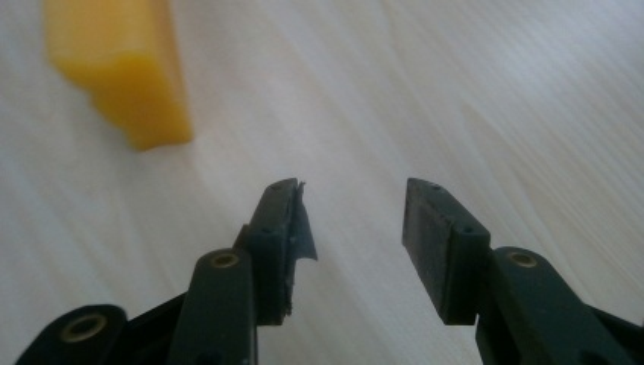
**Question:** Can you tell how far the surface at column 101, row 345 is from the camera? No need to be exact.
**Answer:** 0.05 metres.

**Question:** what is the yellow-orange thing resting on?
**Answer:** it's resting on a pale wood-grain surface.

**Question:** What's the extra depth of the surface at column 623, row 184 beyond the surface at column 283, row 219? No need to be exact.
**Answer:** 0.12 metres.

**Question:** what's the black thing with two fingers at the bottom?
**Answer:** a robot gripper

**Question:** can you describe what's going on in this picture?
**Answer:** a black two-fingered gripper is open over a pale surface with a wood grain pattern. there's a blurry yellow-orange object near the top left corner, and nothing is held between the fingers.

